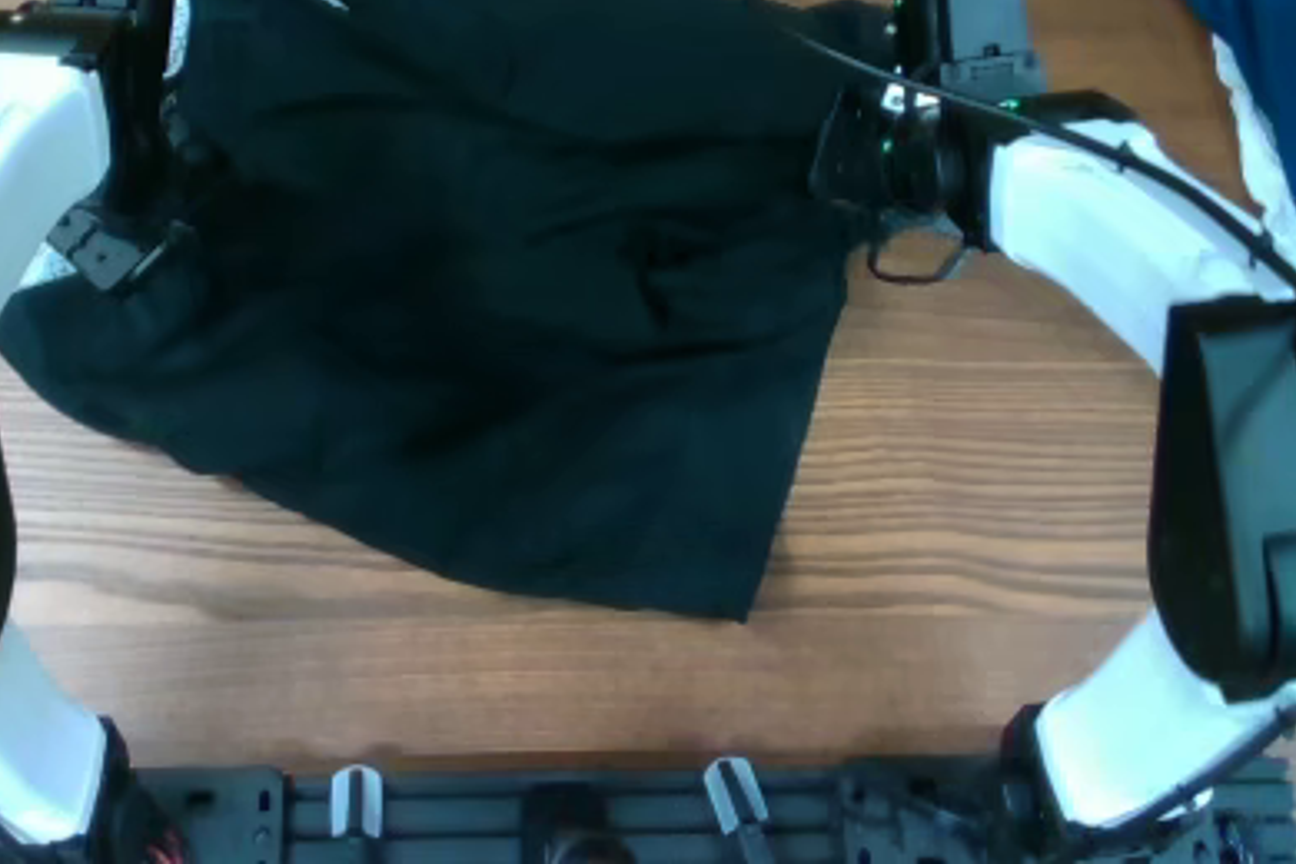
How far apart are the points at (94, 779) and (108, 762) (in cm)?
1.4
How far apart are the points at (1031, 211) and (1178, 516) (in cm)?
17.6
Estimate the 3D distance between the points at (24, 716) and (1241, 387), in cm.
46.4
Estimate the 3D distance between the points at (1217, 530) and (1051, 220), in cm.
18.3
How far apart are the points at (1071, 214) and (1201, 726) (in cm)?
19.9
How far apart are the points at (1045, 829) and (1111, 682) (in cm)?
11.5
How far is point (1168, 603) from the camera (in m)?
0.515
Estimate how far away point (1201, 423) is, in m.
0.476
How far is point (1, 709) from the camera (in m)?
0.580
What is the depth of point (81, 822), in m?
0.665
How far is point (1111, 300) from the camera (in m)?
0.584
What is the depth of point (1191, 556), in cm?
49.4
